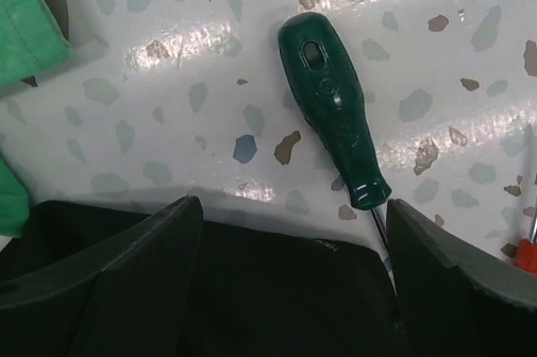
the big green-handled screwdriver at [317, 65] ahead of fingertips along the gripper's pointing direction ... 6.3cm
